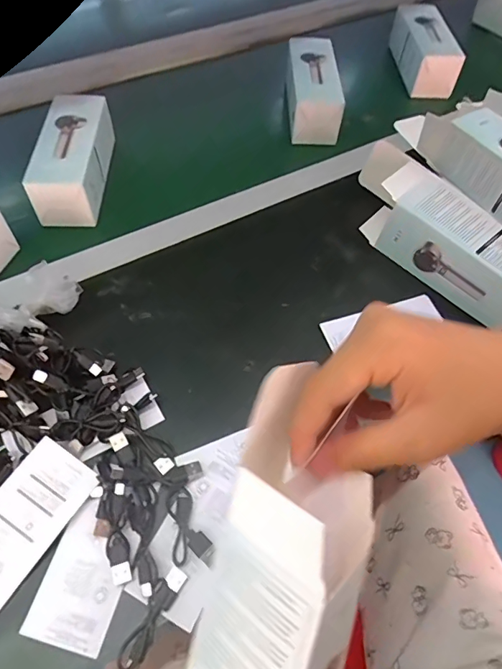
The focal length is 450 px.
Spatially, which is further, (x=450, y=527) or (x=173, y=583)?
(x=450, y=527)

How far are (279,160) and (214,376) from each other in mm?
339

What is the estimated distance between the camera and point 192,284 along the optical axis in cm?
46.2

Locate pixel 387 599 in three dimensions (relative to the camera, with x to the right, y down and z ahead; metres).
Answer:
(0.145, 0.281, 0.481)

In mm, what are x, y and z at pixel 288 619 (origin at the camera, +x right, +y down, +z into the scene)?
(15, 111, 177)

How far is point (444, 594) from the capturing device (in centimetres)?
45.0

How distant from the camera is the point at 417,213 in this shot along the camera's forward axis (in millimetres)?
441

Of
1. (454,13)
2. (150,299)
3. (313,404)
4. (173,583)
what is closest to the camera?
(313,404)

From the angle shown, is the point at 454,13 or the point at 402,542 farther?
the point at 454,13

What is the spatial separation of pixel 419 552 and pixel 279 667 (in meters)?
0.36

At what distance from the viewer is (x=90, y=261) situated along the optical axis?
474 millimetres

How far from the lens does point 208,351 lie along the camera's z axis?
1.398 feet

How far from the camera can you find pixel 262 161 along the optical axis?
1.990ft

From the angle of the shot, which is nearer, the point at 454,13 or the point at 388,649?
the point at 388,649

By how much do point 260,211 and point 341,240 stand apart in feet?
0.31

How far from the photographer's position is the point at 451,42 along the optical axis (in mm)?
632

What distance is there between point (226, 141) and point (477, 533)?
557mm

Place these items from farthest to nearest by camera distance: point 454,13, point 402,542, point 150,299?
point 454,13
point 402,542
point 150,299

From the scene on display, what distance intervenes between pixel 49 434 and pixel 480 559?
444mm

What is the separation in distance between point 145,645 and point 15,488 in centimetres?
14.3

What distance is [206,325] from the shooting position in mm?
441

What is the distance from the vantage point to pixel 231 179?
61.4 centimetres

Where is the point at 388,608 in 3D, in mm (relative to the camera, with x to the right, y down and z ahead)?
(144, 286, 475)
